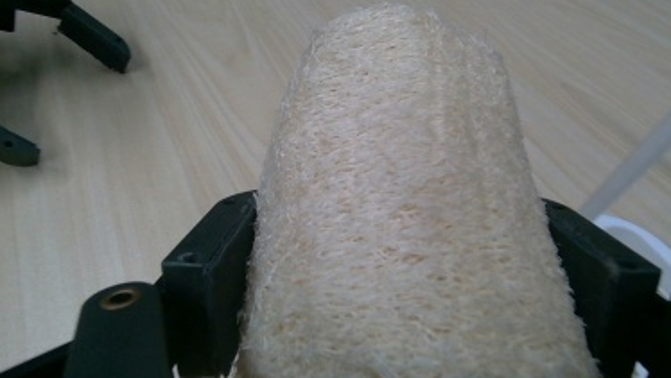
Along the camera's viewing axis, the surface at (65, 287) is 18 centimeters out.
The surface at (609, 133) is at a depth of 22 centimeters.
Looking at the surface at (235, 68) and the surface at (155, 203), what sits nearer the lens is the surface at (155, 203).
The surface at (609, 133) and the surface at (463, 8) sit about 14 centimeters from each other.
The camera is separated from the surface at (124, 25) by 30 centimeters.
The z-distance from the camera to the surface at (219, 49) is 27 centimeters.
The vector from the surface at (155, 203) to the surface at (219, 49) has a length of 13 centimeters.
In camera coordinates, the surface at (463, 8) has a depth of 29 centimeters.
